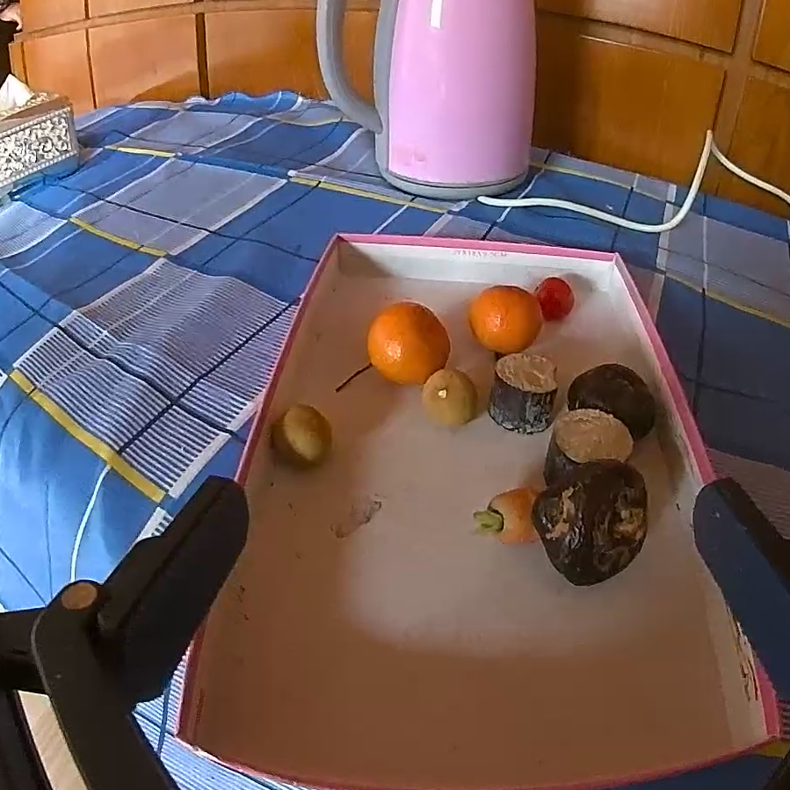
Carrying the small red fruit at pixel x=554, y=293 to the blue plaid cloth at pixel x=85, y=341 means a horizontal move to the left in the frame.
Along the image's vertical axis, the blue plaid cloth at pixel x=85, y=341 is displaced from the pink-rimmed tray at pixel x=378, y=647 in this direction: up.
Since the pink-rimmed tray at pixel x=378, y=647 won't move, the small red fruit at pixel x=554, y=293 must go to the left in the image to meet it.
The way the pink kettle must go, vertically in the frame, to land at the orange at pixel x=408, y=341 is down.
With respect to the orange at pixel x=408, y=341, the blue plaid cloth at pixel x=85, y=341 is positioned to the left in the frame.
